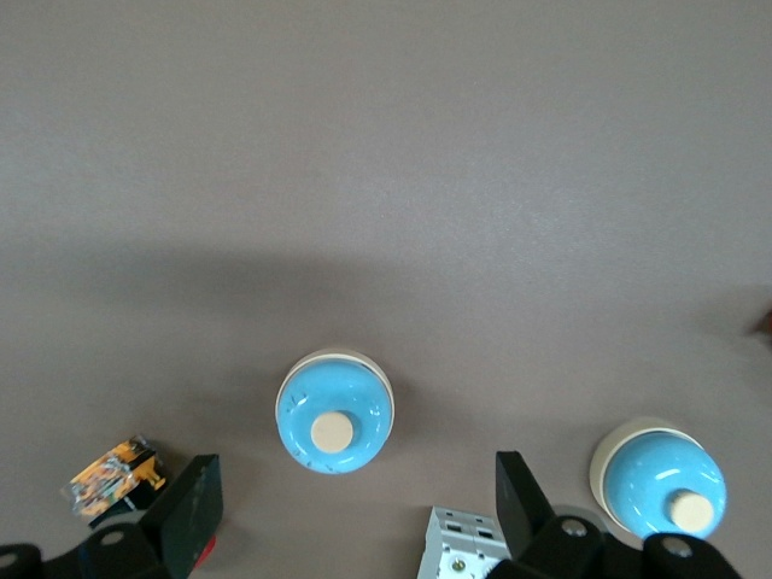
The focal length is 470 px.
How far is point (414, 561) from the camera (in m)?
0.272
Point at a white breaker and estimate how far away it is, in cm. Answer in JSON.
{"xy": [466, 550], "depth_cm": 23.0}
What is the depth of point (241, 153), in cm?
24.9
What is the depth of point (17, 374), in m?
0.258
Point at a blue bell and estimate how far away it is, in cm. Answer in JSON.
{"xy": [333, 413], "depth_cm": 22.4}
